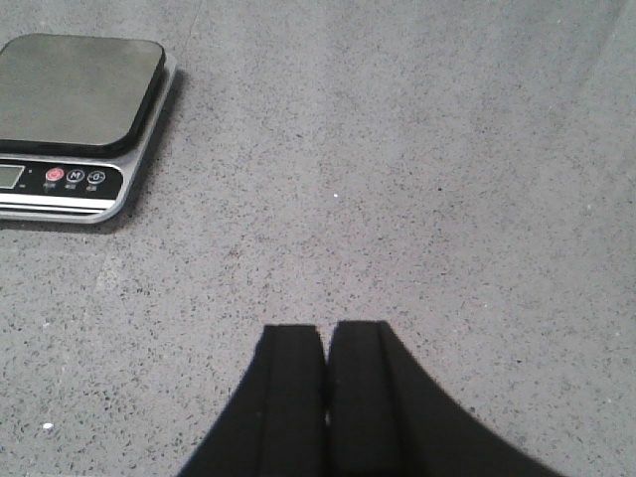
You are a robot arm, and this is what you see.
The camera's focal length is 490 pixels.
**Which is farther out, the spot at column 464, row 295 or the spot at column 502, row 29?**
The spot at column 502, row 29

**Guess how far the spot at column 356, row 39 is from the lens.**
52.9 cm

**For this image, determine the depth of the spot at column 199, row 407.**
27.1 cm

